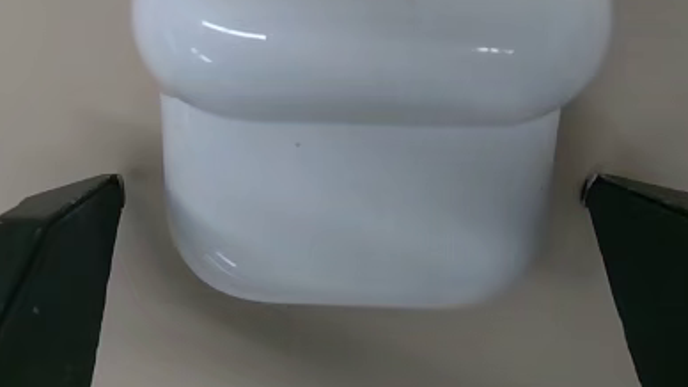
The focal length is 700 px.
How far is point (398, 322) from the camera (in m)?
0.100
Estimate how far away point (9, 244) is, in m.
0.072
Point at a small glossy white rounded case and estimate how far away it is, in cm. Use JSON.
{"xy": [367, 80], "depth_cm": 7.1}
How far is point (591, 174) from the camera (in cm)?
9.5
